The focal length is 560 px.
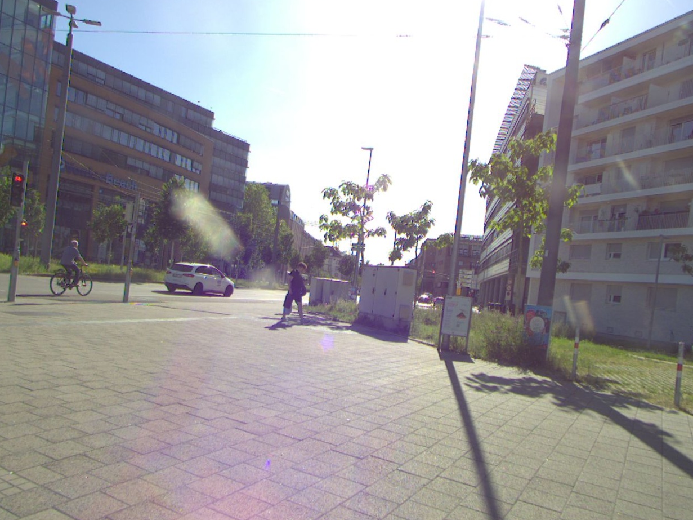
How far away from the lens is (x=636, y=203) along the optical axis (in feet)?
133

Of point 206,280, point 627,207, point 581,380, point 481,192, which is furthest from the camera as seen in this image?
point 627,207

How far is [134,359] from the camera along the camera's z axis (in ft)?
24.9

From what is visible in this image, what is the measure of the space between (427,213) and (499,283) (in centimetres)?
3995

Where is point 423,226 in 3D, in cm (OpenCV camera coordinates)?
(446, -186, 3271)

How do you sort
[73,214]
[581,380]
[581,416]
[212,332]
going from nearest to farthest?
[581,416] < [581,380] < [212,332] < [73,214]

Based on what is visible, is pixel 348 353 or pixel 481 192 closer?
pixel 348 353

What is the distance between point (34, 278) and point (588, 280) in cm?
3831

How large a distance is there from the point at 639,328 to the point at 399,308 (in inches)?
1180

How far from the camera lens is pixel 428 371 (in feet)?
30.7

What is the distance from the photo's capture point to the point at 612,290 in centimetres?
4229

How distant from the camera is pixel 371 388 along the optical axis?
23.9ft

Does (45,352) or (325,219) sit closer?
(45,352)

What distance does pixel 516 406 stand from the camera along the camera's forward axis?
23.6 feet

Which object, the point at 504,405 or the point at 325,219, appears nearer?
the point at 504,405

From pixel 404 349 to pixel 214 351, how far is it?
4.85 meters

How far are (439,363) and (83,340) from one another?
636 centimetres

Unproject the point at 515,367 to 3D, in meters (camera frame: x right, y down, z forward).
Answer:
(3.40, 2.08, 11.21)

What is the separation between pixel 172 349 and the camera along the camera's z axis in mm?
8860

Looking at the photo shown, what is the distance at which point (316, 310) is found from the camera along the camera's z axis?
2344cm

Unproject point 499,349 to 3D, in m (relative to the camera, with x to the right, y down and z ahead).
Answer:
(3.23, 1.83, 11.81)

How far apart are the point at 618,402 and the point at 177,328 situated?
846cm

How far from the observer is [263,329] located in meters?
13.6
